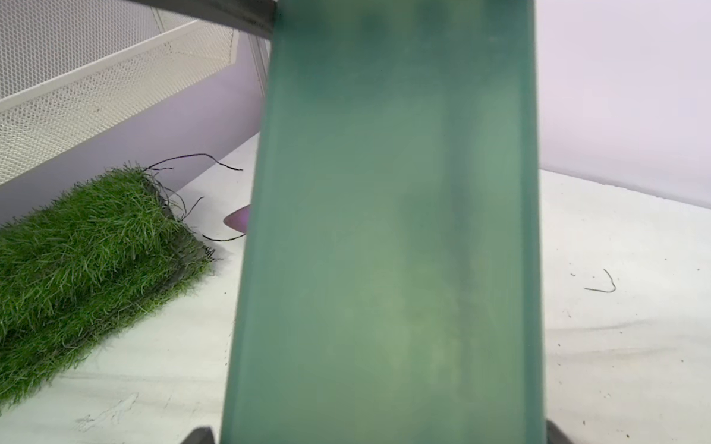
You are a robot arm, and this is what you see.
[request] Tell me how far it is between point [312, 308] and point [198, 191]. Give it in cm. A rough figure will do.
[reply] They're about 44 centimeters apart.
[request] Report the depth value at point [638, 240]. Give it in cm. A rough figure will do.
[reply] Its depth is about 35 centimeters.
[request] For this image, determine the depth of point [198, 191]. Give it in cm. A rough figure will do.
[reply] Estimated at 49 centimeters.
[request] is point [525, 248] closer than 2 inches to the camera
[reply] No.
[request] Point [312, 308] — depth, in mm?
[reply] It's roughly 95 millimeters from the lens.
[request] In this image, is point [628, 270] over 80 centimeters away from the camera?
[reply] No.
